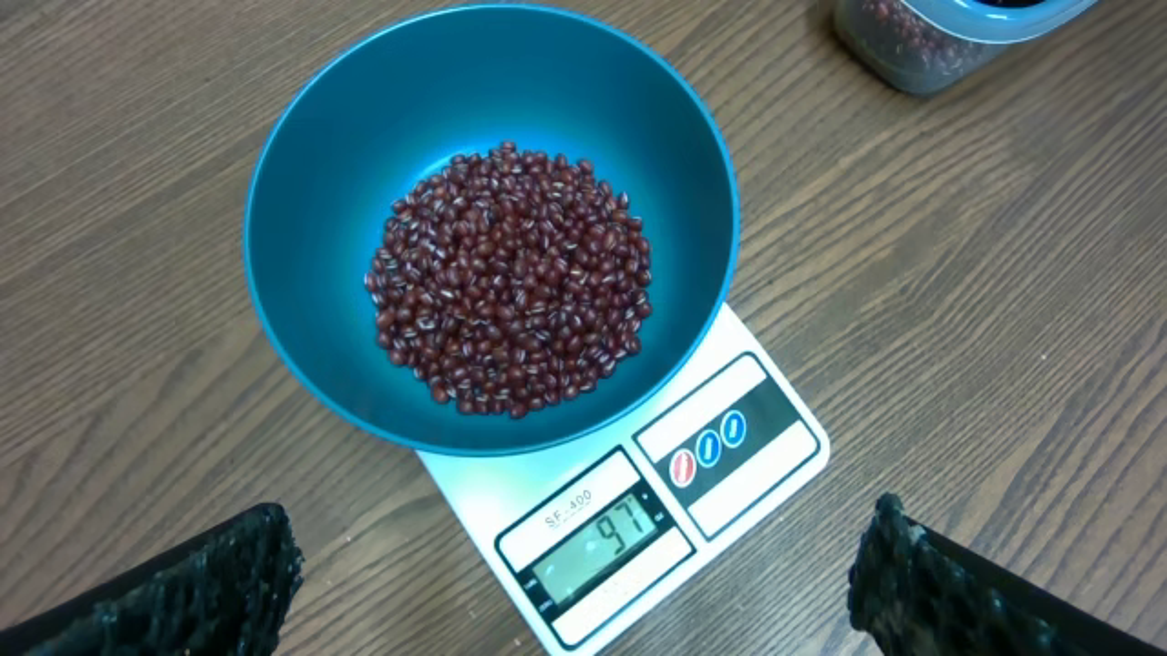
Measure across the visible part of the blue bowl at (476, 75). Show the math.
Real span ≈ 16.6 cm
Opposite edges: (243, 230), (739, 230)
Span in pixels = 739 − 243 = 496 px
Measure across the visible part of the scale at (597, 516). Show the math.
Real span ≈ 15.4 cm
Opposite edges: (488, 565), (782, 375)
Span in pixels = √((782 − 488)² + (565 − 375)²) = 350 px
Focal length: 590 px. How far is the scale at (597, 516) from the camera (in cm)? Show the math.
Distance = focal length × real span ÷ span in pixels = 590 × 15.4 ÷ 350 = 26.0 cm
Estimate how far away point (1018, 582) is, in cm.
6.9
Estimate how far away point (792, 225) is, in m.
0.313
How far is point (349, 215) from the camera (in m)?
0.249
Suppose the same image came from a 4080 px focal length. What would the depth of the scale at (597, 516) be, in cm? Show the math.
Distance = focal length × real span ÷ span in pixels = 4080 × 15.4 ÷ 350 = 179.5 cm
